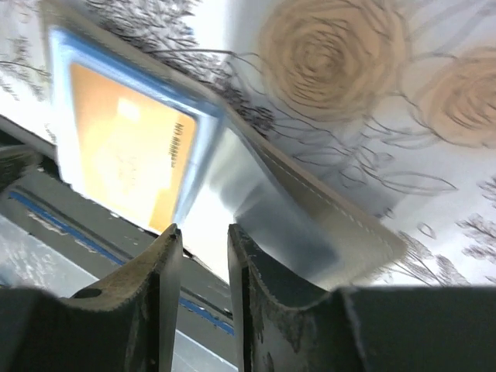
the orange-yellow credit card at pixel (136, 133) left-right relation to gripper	left
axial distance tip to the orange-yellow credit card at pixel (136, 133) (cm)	2.6
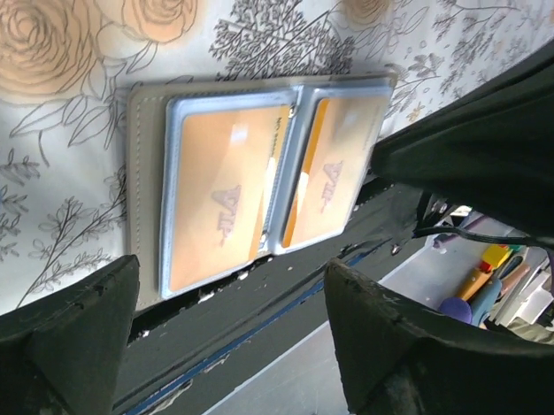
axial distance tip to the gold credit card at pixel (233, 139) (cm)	4.0
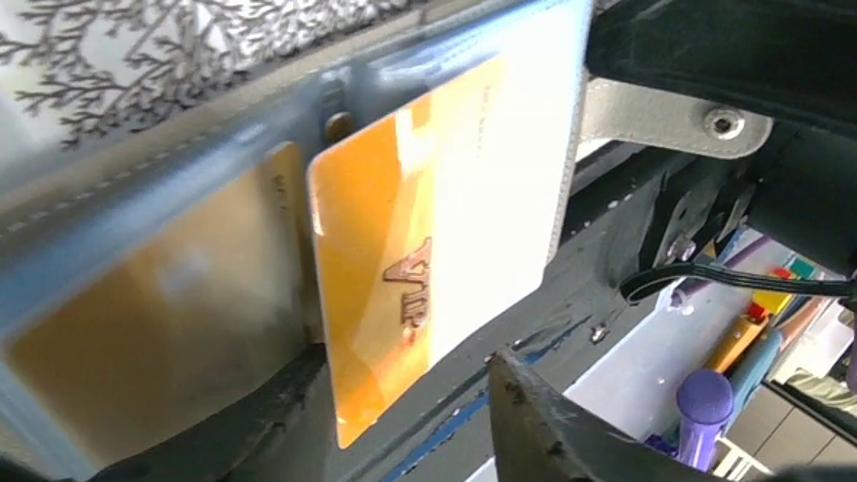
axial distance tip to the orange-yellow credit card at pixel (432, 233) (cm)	1.6
